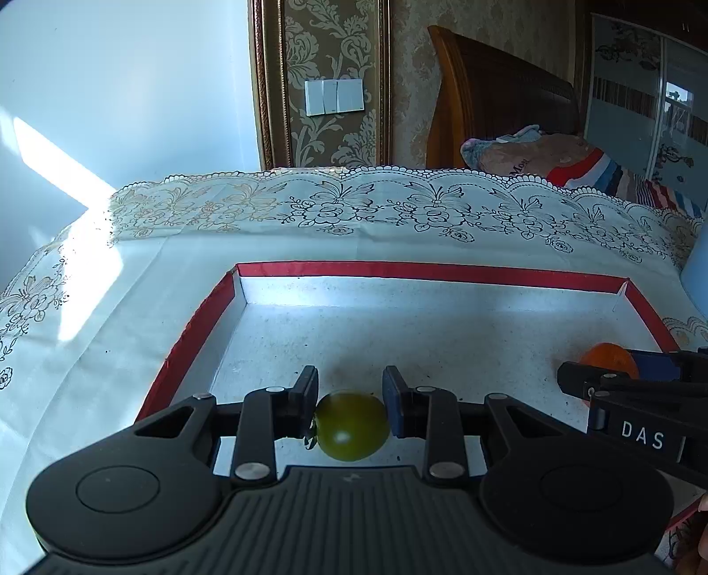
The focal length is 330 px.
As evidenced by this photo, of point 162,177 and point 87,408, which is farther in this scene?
point 162,177

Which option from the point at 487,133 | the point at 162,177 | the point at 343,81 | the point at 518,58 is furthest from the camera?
the point at 518,58

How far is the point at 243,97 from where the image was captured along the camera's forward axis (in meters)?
0.61

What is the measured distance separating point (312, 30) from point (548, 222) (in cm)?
66.4

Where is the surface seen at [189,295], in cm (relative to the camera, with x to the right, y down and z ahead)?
(-13.2, 0.1, 25.1)

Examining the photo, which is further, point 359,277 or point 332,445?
point 359,277

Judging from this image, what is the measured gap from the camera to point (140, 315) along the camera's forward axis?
0.23 meters

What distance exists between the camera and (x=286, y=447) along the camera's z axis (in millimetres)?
152

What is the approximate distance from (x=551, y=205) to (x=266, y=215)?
38.9cm

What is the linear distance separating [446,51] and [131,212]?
1.02 m

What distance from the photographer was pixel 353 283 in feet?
0.74

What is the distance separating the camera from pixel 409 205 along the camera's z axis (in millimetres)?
383

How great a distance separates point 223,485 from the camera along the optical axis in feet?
0.18

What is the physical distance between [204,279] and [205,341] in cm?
9.7

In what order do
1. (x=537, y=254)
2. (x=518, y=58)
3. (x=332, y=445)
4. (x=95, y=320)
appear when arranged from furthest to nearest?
1. (x=518, y=58)
2. (x=537, y=254)
3. (x=95, y=320)
4. (x=332, y=445)

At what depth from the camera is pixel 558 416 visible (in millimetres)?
155

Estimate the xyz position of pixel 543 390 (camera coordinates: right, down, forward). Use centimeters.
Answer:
(11.8, 5.9, 17.1)

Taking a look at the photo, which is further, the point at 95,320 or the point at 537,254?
the point at 537,254

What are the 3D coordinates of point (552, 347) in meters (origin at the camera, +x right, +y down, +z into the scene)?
(0.141, 0.037, 0.197)

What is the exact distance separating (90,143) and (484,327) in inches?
30.58

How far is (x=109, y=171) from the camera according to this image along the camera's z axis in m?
0.55

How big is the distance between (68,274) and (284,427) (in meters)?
0.36

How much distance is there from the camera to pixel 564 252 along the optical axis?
29.9 centimetres
